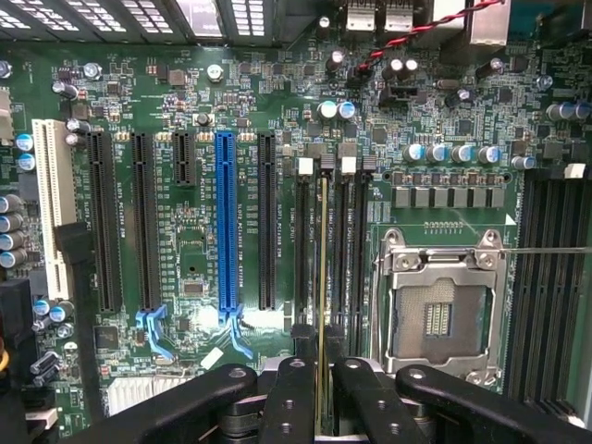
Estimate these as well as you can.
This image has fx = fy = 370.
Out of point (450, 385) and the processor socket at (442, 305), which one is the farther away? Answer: The processor socket at (442, 305).
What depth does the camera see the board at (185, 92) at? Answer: 18.2 cm.
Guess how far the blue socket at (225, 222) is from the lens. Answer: 18.6 cm.
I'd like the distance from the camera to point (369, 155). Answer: 19.2 cm.
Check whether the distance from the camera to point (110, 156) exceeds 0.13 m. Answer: Yes.
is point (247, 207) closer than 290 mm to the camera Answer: Yes.
